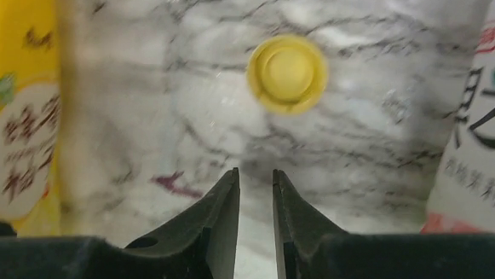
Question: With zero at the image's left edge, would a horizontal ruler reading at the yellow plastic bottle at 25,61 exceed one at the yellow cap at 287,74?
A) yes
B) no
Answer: B

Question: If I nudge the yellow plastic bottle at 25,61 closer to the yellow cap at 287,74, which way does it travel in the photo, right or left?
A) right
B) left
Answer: A

